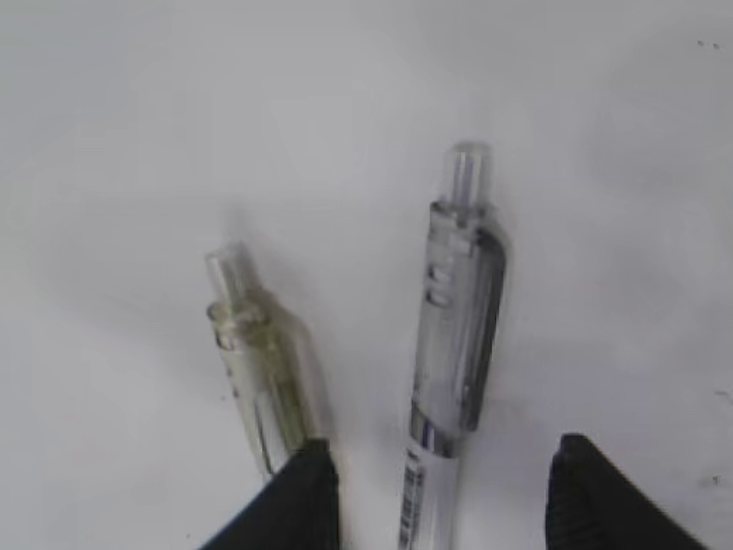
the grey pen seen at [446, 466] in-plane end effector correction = Right by 2 millimetres / down by 18 millimetres
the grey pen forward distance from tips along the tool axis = 21 millimetres
